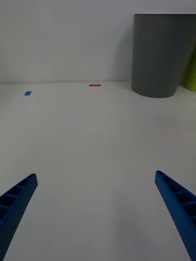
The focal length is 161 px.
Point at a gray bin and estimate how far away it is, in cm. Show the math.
Pixel: (161, 55)
Edges: (162, 97), (165, 13)
Size in pixels = sqrt((165 - 162)^2 + (97 - 13)^2) = 84 px
True size ≈ 22.8 cm
Distance = focal length * true size / size in pixels = 161 * 22.8 / 84 = 43.7 cm
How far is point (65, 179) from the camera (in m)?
0.263
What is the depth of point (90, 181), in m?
0.260
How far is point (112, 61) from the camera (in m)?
0.609
